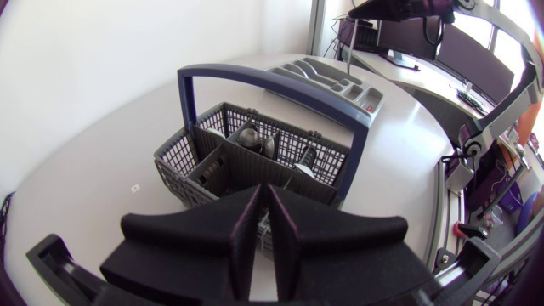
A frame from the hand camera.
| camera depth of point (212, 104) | 52.9 centimetres |
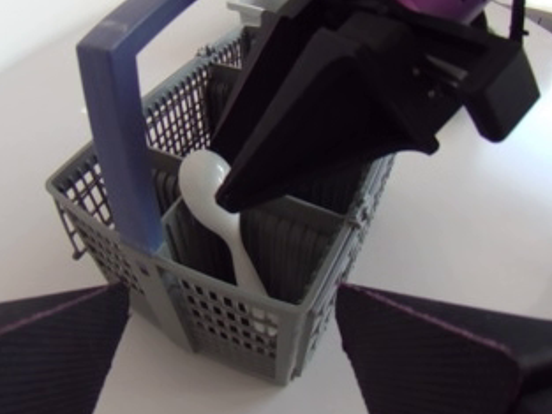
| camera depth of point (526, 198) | 34.4 centimetres |
